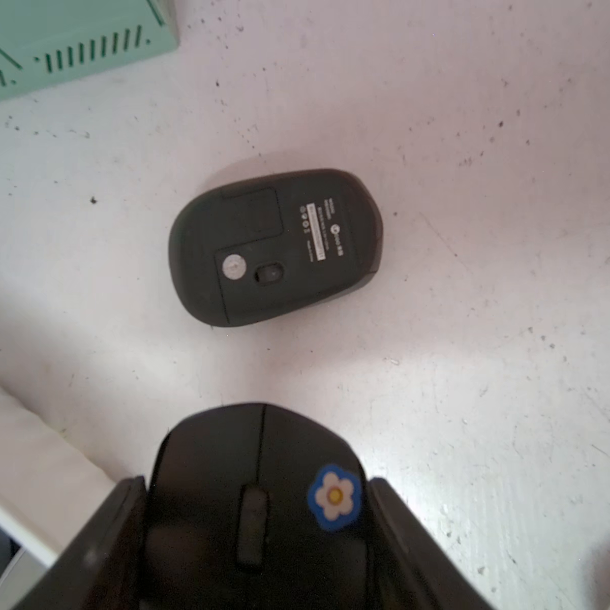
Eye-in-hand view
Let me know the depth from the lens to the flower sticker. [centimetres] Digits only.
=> 8
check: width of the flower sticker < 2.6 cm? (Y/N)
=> Y
